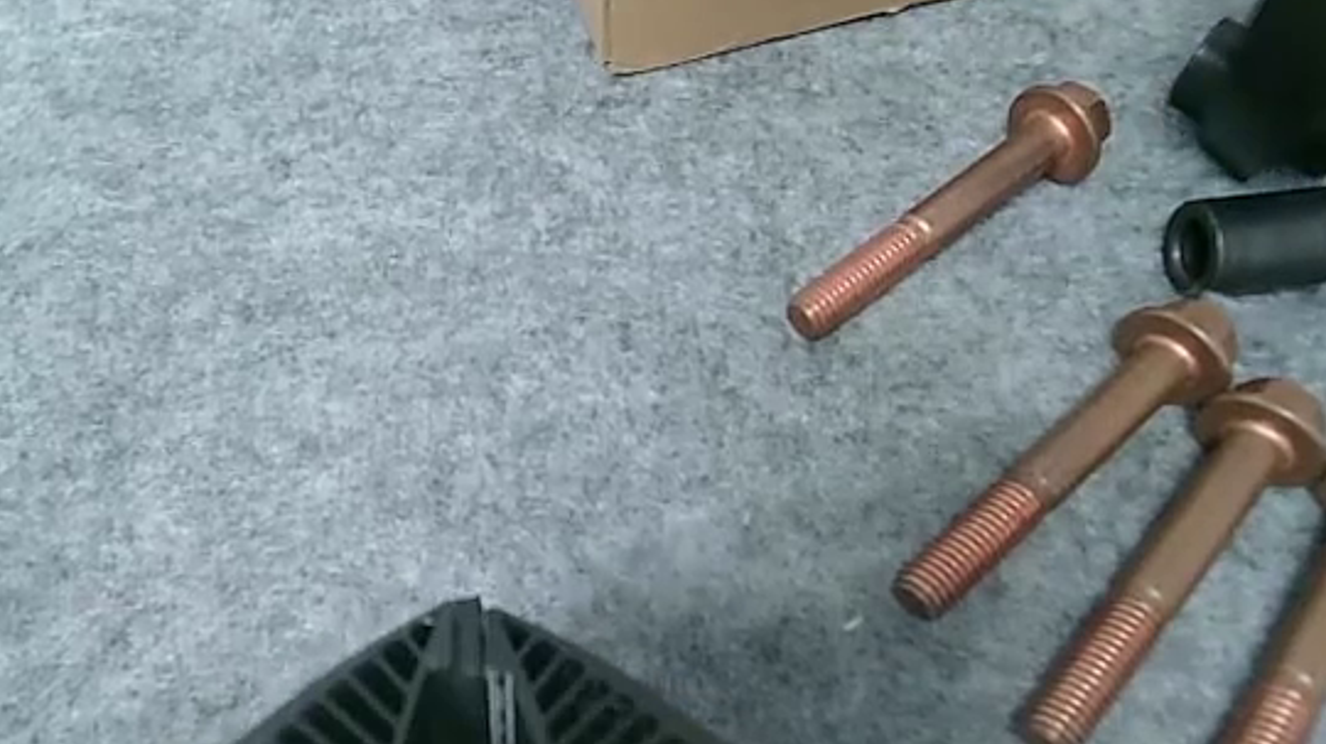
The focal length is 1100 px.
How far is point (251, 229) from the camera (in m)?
0.229
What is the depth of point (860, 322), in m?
0.211
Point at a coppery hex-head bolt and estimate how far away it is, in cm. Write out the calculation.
Location: (1059, 124)
Edges: (827, 335), (1100, 95)
Span in pixels = √((1100 − 827)² + (335 − 95)²) = 363 px
Physical span ≈ 7.0 cm
Distance = focal length × physical span ÷ span in pixels = 1100 × 7.0 ÷ 363 = 21.2 cm
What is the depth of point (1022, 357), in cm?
20.6
